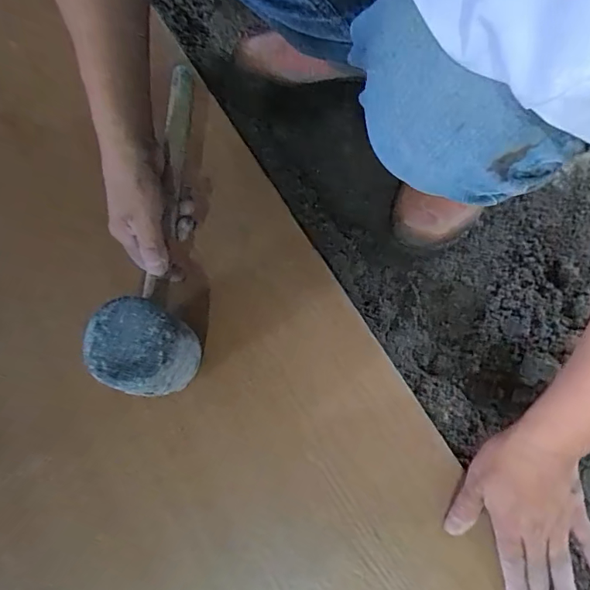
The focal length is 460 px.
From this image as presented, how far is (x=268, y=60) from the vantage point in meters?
0.597

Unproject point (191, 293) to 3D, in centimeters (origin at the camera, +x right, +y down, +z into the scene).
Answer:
(-10.9, -0.1, 48.4)

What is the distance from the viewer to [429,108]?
22.5cm

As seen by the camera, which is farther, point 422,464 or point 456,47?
point 422,464

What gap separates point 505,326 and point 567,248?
15.1 centimetres

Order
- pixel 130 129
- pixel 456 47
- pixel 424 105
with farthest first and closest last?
1. pixel 130 129
2. pixel 424 105
3. pixel 456 47

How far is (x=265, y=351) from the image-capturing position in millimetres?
486

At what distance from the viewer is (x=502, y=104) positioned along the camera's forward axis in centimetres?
21.2

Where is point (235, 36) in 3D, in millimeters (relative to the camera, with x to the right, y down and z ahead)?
(-87, -379, 674)

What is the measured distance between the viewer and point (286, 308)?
1.628 ft

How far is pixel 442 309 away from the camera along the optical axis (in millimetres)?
551

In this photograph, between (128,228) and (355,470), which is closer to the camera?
(128,228)

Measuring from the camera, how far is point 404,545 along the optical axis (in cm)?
43.2

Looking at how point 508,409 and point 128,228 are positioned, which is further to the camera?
point 508,409

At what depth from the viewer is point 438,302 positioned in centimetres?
55.3

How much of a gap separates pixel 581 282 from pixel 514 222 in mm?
107

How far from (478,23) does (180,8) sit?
586 millimetres

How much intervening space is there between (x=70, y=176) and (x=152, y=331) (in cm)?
20.1

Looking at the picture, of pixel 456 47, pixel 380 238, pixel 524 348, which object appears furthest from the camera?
pixel 380 238

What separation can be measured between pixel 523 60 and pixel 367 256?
1.269 feet

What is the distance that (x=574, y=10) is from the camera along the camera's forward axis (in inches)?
5.73

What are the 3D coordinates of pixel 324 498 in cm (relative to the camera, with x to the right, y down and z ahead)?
(2.9, 19.6, 44.4)
